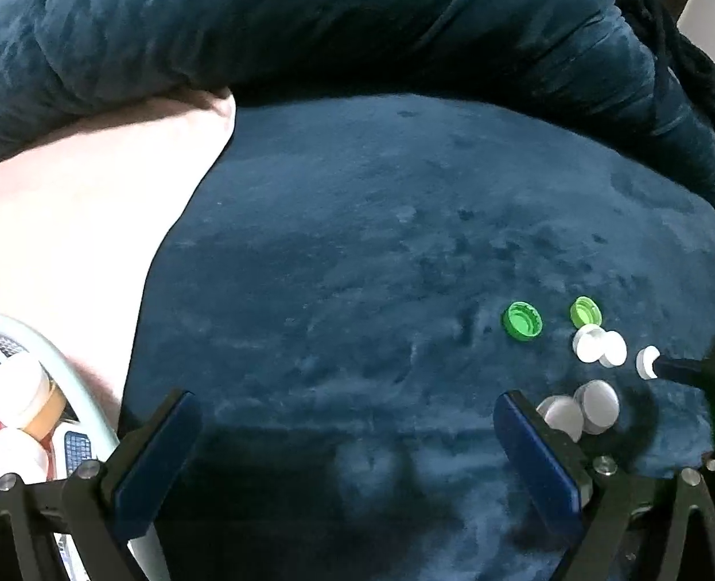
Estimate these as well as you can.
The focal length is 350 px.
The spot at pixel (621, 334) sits 25.8 cm from the camera.
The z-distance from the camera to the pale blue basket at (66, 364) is 12.1 cm.
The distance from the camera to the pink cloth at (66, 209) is 24.7 cm.
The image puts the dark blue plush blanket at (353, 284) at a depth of 25.0 cm.
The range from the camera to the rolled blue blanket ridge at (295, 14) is 27.3 cm.
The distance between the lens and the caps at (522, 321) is 24.0 cm.
